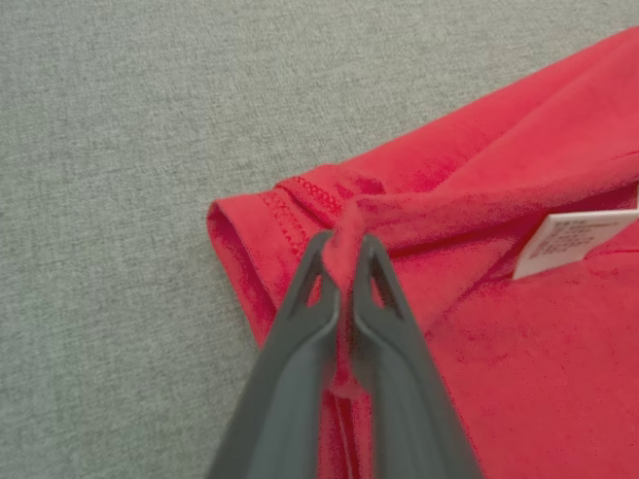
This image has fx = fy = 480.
d_depth(pixel x=480, y=15, pixel x=278, y=90) = 3.6 centimetres
closer: pixel x=604, y=267 or pixel x=223, y=37 = pixel x=604, y=267
real distance pixel x=480, y=15 to the white label seen at x=569, y=241 = 13.5 centimetres
depth reading for the white label seen at x=569, y=241 = 13.6 centimetres
pixel x=127, y=278 observed depth = 14.2 centimetres
lens-to-pixel x=549, y=161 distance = 15.7 centimetres
depth at pixel x=514, y=106 = 17.8 centimetres
